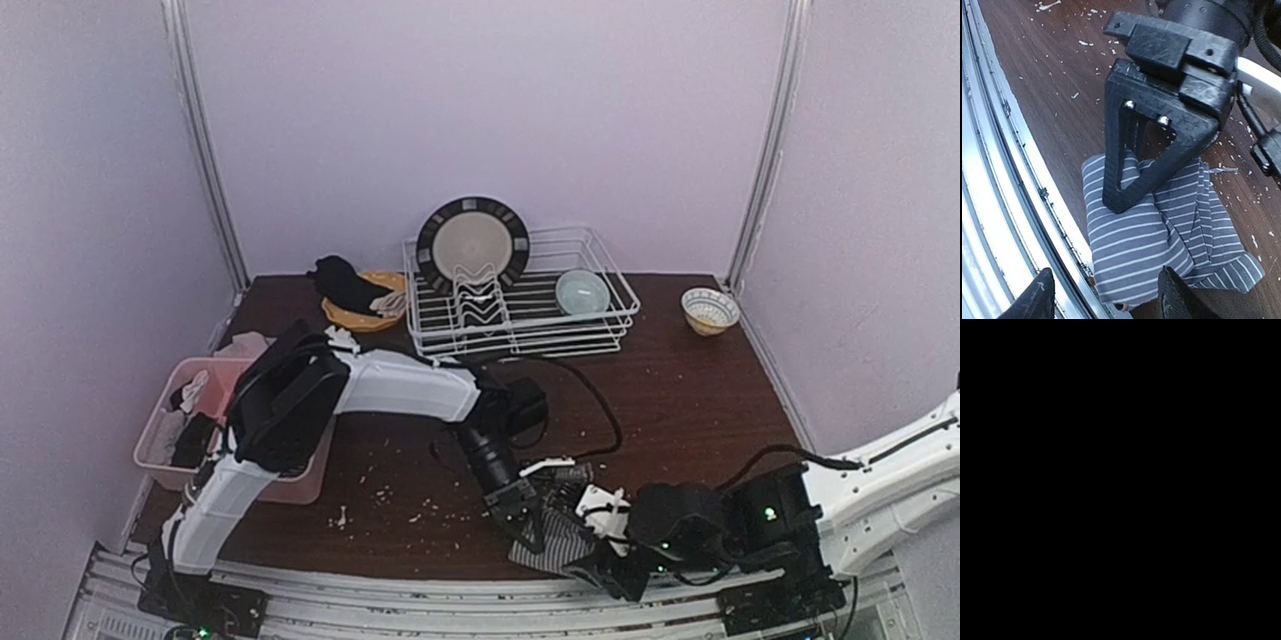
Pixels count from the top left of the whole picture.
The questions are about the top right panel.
Q1. Tell me the sideways distance I'd have to cover to line up with the silver metal rail located at (974, 199).
A1. 0.113 m to the left.

Q2. find the forward offset of the silver metal rail located at (974, 199) from the fingertips along the tool axis
A2. Approximately 0.080 m.

